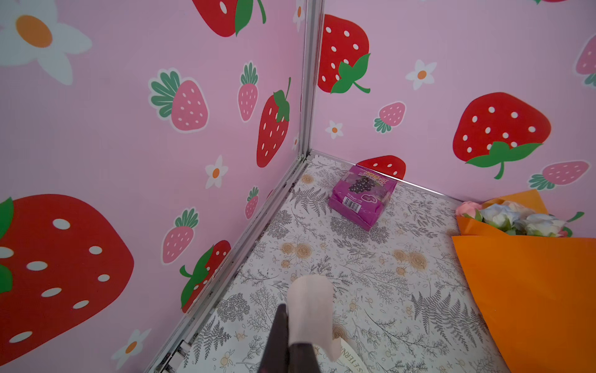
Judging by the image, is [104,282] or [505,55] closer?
[104,282]

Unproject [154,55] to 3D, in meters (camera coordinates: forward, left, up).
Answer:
(0.235, 0.152, 0.149)

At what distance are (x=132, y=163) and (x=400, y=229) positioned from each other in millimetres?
594

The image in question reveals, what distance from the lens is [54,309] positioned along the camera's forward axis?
233 millimetres

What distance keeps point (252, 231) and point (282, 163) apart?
22.8 centimetres

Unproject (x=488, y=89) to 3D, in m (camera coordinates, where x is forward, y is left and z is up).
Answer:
(0.465, -0.445, 0.222)

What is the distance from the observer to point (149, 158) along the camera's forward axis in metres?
0.271

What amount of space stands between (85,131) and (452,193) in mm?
837

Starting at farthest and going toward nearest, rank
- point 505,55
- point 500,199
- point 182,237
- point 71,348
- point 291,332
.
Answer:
point 500,199 → point 505,55 → point 182,237 → point 71,348 → point 291,332

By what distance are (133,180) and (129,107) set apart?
0.272ft

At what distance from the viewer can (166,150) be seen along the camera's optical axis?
11.44 inches

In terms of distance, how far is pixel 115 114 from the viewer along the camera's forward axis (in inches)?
8.69

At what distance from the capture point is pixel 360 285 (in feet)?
1.546

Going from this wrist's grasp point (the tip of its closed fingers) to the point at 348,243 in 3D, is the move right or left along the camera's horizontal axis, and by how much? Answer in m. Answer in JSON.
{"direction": "right", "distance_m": 0.154}

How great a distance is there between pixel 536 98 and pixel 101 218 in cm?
79.6

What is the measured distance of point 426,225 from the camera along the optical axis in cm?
57.1

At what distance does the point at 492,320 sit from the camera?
414 mm

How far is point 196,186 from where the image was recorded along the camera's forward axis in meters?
0.371

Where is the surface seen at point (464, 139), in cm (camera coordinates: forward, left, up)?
(54.5, -46.0, 13.7)

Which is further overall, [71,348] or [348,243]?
[348,243]

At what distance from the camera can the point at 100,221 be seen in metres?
0.244

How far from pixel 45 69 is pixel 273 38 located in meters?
0.362

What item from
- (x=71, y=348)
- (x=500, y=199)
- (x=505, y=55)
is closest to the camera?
(x=71, y=348)

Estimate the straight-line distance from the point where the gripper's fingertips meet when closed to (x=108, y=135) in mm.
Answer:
256

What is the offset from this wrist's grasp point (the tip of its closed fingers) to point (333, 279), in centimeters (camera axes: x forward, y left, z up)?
(38.6, -10.4, -13.1)

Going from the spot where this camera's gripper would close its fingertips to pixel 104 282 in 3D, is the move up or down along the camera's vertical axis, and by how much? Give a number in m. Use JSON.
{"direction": "down", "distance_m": 0.057}
